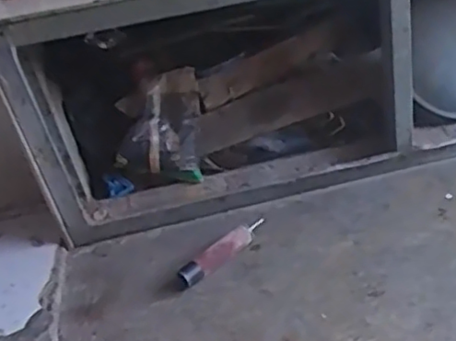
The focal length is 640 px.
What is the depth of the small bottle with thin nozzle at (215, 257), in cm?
100.9
